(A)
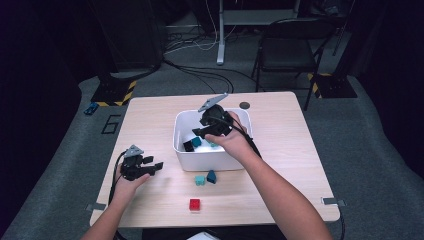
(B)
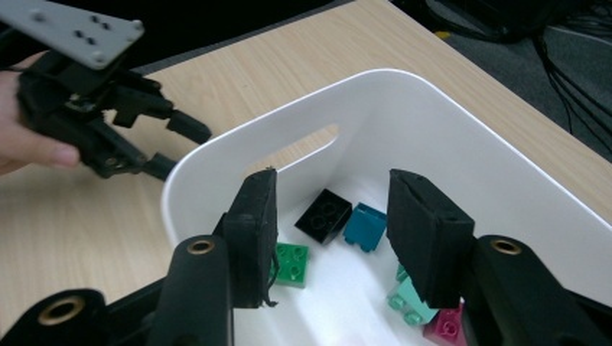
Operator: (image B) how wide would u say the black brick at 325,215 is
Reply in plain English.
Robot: 3.5 centimeters wide.
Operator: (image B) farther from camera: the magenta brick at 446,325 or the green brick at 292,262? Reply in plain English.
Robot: the green brick
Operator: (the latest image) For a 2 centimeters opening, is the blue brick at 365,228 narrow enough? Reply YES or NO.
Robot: NO
